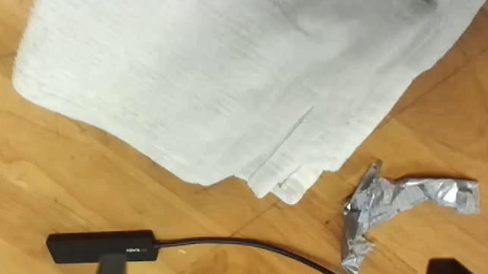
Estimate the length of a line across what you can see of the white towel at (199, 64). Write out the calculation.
Actual span ≈ 25.3 cm
Opposite edges: (15, 64), (432, 64)
Span in pixels = 432 - 15 = 417 px
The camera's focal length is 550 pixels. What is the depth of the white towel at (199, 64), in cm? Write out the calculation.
Distance from the camera = focal length * actual span / span in pixels = 550 * 25.3 / 417 = 33.4 cm
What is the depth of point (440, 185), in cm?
37.9
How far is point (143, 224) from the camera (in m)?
0.46
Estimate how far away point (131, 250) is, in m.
0.47
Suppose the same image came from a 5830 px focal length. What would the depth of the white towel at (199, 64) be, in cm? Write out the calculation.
Distance from the camera = focal length * actual span / span in pixels = 5830 * 25.3 / 417 = 353.7 cm
